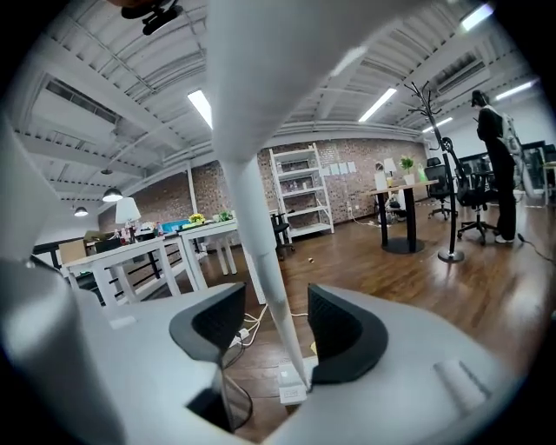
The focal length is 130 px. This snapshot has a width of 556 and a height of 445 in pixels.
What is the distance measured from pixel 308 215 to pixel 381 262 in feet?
7.323

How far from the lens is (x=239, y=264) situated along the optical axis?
2.102 m

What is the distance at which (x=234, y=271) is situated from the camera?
5.807 feet

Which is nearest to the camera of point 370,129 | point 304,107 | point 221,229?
point 221,229

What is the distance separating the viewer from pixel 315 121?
8.646 feet

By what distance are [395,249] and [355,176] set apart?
8.917ft

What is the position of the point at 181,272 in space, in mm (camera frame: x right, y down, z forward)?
(-1856, 1055, 2173)

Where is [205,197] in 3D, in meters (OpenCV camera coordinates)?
(-1.822, -0.569, 3.193)

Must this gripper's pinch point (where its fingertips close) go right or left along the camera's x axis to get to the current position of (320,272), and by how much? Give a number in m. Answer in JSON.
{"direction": "right", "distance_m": 0.506}

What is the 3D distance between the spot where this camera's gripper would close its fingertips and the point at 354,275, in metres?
1.362

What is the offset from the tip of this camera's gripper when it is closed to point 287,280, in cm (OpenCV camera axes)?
(14.1, 61.1, 124.1)

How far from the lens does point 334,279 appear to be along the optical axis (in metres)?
1.139

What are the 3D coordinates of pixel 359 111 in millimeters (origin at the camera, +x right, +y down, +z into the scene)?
(2360, -3012, 2663)

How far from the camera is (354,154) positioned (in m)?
3.248

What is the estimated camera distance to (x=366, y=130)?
315.2 centimetres

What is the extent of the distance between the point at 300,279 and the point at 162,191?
168.38 inches

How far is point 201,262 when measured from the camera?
261.0cm

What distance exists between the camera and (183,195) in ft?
10.410

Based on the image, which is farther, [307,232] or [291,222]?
[291,222]

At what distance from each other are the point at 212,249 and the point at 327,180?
3537mm

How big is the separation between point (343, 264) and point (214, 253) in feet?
9.920

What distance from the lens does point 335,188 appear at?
10.760 ft

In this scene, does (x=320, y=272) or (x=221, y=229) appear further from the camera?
(x=320, y=272)

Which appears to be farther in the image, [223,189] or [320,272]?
[223,189]

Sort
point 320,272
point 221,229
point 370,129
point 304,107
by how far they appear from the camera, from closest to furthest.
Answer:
point 221,229
point 320,272
point 304,107
point 370,129

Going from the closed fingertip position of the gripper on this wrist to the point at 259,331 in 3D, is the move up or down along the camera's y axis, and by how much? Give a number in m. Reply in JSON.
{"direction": "down", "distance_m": 0.710}

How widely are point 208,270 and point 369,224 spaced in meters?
3.465
